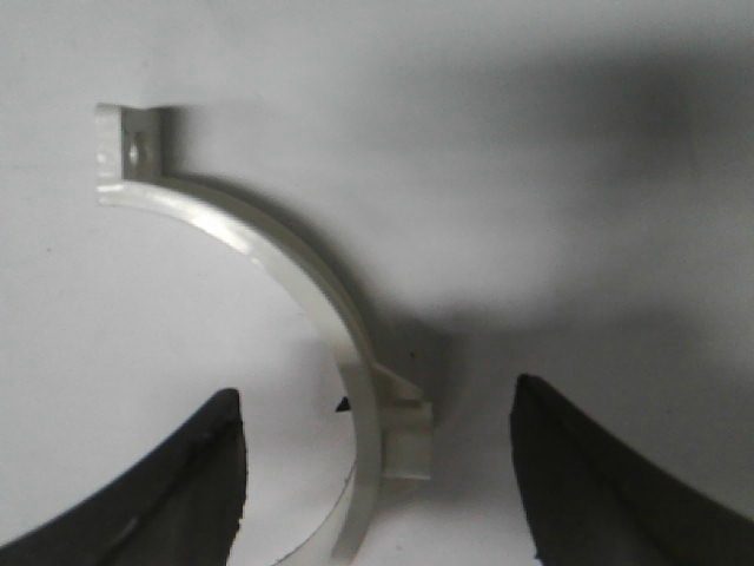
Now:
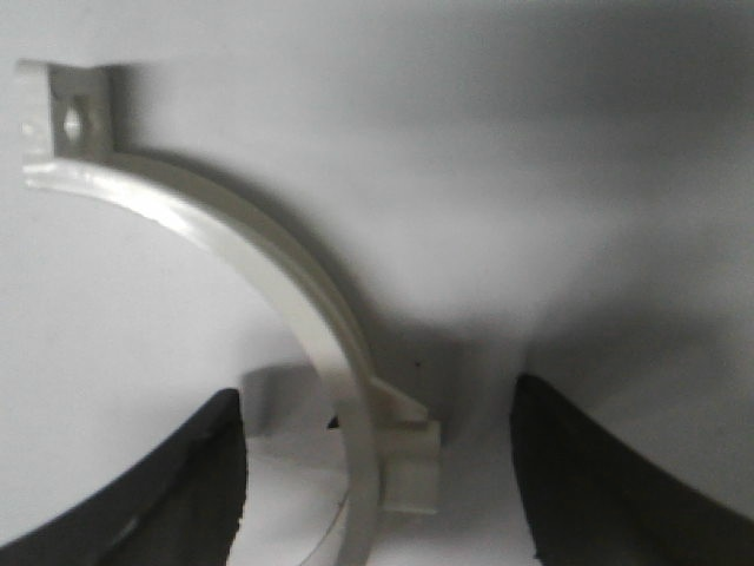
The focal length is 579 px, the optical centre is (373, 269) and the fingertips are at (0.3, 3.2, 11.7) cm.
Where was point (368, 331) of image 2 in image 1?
[369, 325]
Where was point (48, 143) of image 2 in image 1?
[118, 168]
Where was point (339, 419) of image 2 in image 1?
[348, 400]
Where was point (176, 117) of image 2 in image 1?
[214, 148]
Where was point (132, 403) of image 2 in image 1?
[169, 390]
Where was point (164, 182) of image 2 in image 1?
[208, 199]
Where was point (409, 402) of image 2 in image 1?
[406, 384]
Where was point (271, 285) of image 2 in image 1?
[295, 283]
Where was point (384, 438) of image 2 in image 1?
[385, 414]
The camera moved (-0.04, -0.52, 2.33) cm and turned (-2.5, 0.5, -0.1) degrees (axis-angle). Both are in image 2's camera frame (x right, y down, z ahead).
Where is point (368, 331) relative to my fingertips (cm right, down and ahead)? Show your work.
In image 1: (369, 325)
Lens distortion: small
Corrected for the turn = (369, 325) rotated by (2.5, -0.5, 0.1) degrees = (364, 300)
Shift in y = 300 - 331 = -31 px
Pixels from centre = 300 - 269 = 31 px
Depth = (focal length * move down - pixels from centre * move ahead) / shift = (579 * (-0.52) - 31 * 2.33) / (-31) = (-301.08 - 72.23) / (-31) = -373.31 / (-31) = 12.0 cm
Right of the camera = (x - centre x) * depth / focal length = (368 - 373) * 12.0 / 579 = -0.1 cm
Down from the camera = (y - centre y) * depth / focal length = (331 - 269) * 12.0 / 579 = 1.3 cm
From the fingertips = (right, down, depth) - fingertips = (-0.1, 1.3, 12.0) - (0.3, 3.2, 11.7) = (-0.4, -1.9, 0.3) cm
If I closed now, would that point be between the fingertips? maybe
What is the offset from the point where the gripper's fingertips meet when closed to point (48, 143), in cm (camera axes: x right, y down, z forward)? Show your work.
In image 1: (118, 168)
Lens distortion: small
Corrected for the turn = (118, 168) rotated by (2.5, -0.5, 0.1) degrees = (110, 141)
Shift in x = 110 - 48 = 62 px
Pixels from centre = 110 - 373 = -263 px
Depth = (focal length * move right - pixels from centre * move ahead) / shift = (579 * (-0.04) - (-263) * 2.33) / 62 = (-23.16 - (-612.79)) / 62 = 589.63 / 62 = 9.5 cm
Right of the camera = (x - centre x) * depth / focal length = (48 - 373) * 9.5 / 579 = -5.3 cm
Down from the camera = (y - centre y) * depth / focal length = (143 - 269) * 9.5 / 579 = -2.1 cm
From the fingertips = (right, down, depth) - fingertips = (-5.3, -2.1, 9.5) - (0.3, 3.2, 11.7) = (-5.6, -5.3, -2.2) cm
If I closed now, would that point be between the fingertips? no
